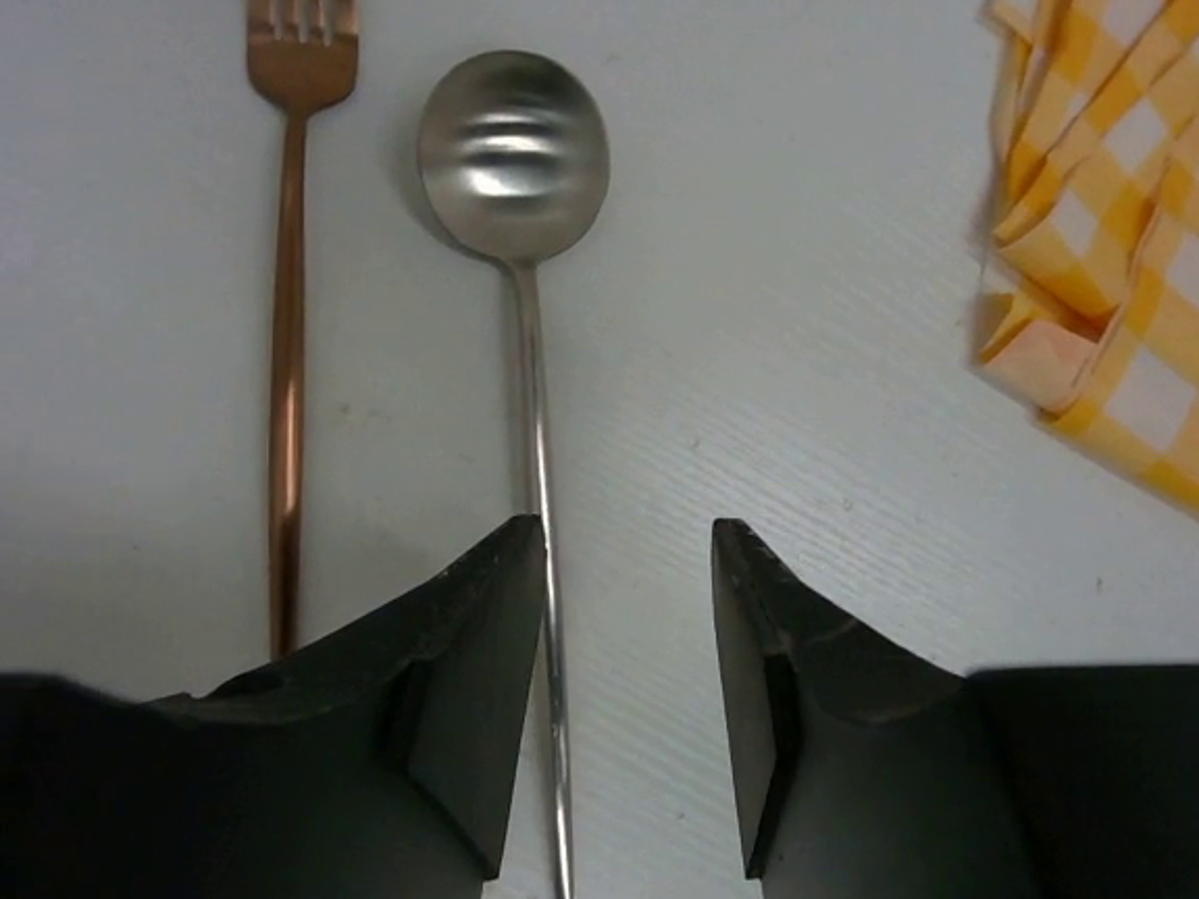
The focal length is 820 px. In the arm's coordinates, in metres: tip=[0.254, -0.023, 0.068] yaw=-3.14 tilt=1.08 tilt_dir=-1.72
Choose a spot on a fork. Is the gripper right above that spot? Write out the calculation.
Fork: pixel (298, 38)
Going straight down, the gripper lands at: (583, 549)
Error right in the image ~ -0.076 m
Error up in the image ~ 0.128 m
Image right, in the arm's axes = (cos(yaw), sin(yaw)) = (cos(-3.14), sin(-3.14)) = (-1.000, -0.002)
Image up, in the arm's axes = (-sin(yaw), cos(yaw)) = (0.002, -1.000)
Move = error right * image right + error up * image up = -0.076 * (-1.000, -0.002) + 0.128 * (0.002, -1.000) = (0.076, -0.128) m
Target = tip + move = (0.254, -0.023) + (0.076, -0.128) = (0.330, -0.151) m
Length of the move = sqrt(0.076**2 + (-0.128)**2) = 0.149 m
Lined up (within 0.02 m)? 0.149 >= 0.02, so no
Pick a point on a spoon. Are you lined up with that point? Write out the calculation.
Spoon: pixel (511, 146)
Going straight down, the gripper lands at: (583, 549)
Error right in the image ~ -0.023 m
Error up in the image ~ 0.097 m
Image right, in the arm's axes = (cos(yaw), sin(yaw)) = (cos(-3.14), sin(-3.14)) = (-1.000, -0.002)
Image up, in the arm's axes = (-sin(yaw), cos(yaw)) = (0.002, -1.000)
Move = error right * image right + error up * image up = -0.023 * (-1.000, -0.002) + 0.097 * (0.002, -1.000) = (0.023, -0.097) m
Target = tip + move = (0.254, -0.023) + (0.023, -0.097) = (0.277, -0.120) m
Length of the move = sqrt(0.023**2 + (-0.097)**2) = 0.100 m
Lined up (within 0.02 m)? 0.100 >= 0.02, so no
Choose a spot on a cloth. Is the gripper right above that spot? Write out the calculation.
Cloth: pixel (1162, 125)
Going straight down, the gripper lands at: (583, 549)
Error right in the image ~ 0.191 m
Error up in the image ~ 0.141 m
Image right, in the arm's axes = (cos(yaw), sin(yaw)) = (cos(-3.14), sin(-3.14)) = (-1.000, -0.002)
Image up, in the arm's axes = (-sin(yaw), cos(yaw)) = (0.002, -1.000)
Move = error right * image right + error up * image up = 0.191 * (-1.000, -0.002) + 0.141 * (0.002, -1.000) = (-0.191, -0.141) m
Target = tip + move = (0.254, -0.023) + (-0.191, -0.141) = (0.063, -0.164) m
Length of the move = sqrt((-0.191)**2 + (-0.141)**2) = 0.237 m
Lined up (within 0.02 m)? 0.237 >= 0.02, so no
